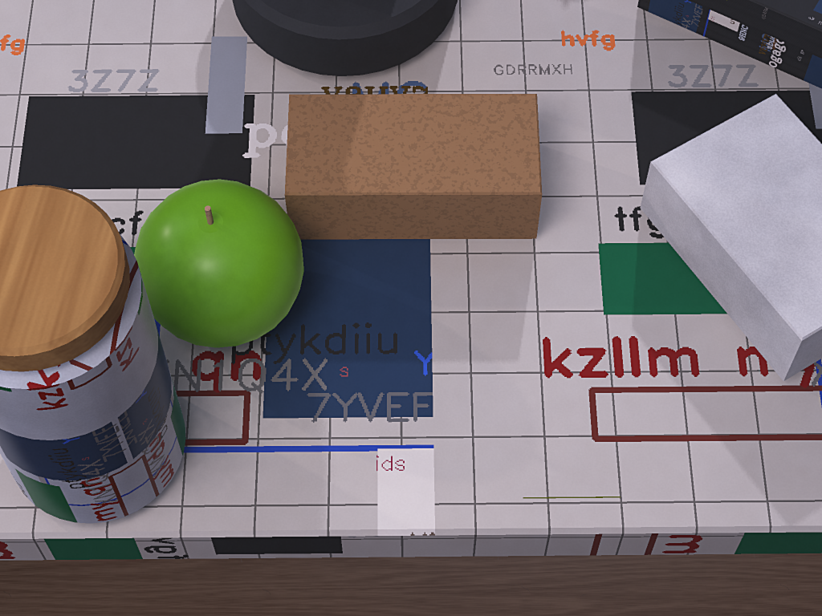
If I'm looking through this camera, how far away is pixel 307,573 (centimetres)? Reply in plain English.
The distance between the lens and pixel 307,573 is 141.0 cm.
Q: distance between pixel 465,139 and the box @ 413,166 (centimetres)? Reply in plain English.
The 3D distance between pixel 465,139 and the box @ 413,166 comes to 2.7 cm.
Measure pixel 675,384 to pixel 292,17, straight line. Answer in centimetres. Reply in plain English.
The real-world distance between pixel 675,384 and pixel 292,17 is approximately 23.8 cm.
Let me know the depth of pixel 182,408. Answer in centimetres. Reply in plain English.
The camera depth at pixel 182,408 is 66.5 cm.
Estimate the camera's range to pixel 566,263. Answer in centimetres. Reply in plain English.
Looking through the camera, pixel 566,263 is about 69.9 cm away.
